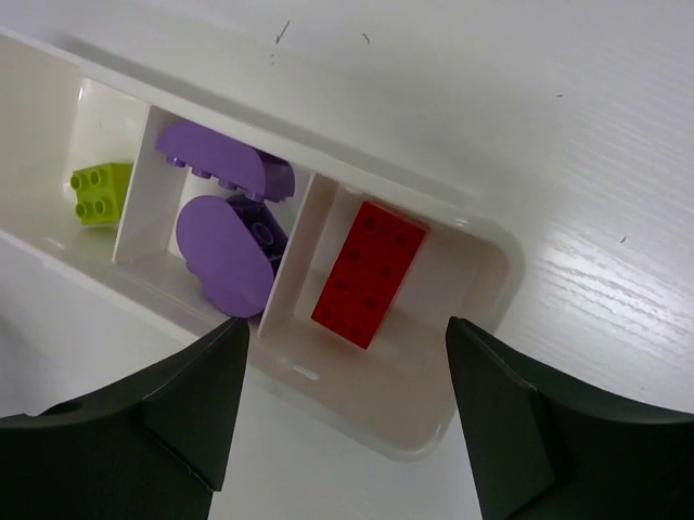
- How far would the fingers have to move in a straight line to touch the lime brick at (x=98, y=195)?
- 0.179 m
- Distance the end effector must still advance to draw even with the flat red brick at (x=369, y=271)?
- 0.043 m
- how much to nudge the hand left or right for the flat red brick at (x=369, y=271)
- 0.010 m right
